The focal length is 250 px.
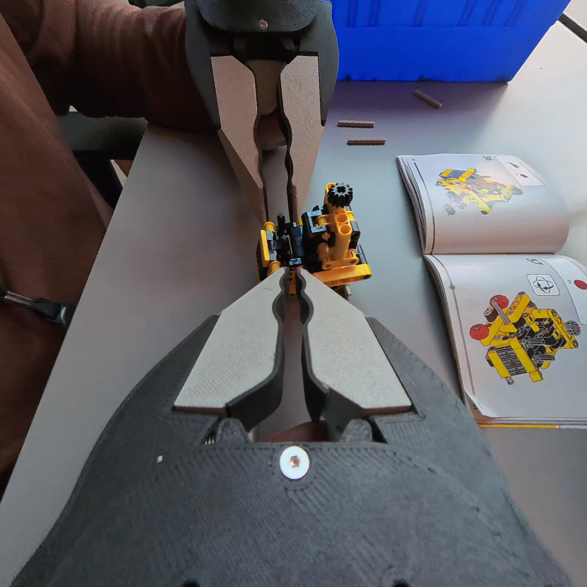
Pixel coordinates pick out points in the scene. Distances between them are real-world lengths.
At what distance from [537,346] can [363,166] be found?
0.664 ft

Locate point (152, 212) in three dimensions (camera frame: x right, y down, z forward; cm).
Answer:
(-13.0, -7.4, 22.8)

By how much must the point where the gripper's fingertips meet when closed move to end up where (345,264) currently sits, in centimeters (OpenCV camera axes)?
(3.3, -0.4, 0.1)

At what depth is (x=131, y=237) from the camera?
0.708ft

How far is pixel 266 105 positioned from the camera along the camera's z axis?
19.0 cm

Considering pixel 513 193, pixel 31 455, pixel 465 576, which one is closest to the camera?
pixel 465 576

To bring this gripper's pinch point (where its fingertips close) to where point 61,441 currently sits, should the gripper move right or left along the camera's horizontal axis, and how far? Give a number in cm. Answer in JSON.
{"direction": "left", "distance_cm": 13.8}

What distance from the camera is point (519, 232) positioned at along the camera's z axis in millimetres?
185

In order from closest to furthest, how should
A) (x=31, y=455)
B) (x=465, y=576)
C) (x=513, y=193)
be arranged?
(x=465, y=576) < (x=31, y=455) < (x=513, y=193)

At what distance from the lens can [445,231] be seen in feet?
0.622

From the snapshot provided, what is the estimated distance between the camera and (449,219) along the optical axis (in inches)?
7.50

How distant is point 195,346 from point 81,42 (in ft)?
1.200

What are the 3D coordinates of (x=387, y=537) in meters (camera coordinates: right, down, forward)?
(0.015, 0.040, 0.041)

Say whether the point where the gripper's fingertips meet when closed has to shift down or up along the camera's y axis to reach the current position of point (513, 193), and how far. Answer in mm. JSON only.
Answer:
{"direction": "up", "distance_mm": 64}

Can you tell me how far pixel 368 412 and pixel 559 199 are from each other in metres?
0.242

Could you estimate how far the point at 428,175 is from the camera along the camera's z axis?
21.7 cm

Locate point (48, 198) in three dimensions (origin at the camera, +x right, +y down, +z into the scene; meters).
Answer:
(-0.219, -0.085, 0.220)

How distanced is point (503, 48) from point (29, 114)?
1.555 ft

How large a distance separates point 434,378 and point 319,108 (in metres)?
0.168

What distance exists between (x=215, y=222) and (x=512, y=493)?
26.6cm

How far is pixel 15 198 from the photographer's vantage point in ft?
0.645

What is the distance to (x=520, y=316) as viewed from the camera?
0.519ft

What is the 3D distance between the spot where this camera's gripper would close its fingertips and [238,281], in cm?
5.8

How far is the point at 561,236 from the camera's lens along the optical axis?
18.3 centimetres

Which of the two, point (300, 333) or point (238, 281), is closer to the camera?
point (300, 333)

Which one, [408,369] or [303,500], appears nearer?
[303,500]

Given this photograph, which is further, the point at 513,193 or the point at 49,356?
the point at 49,356
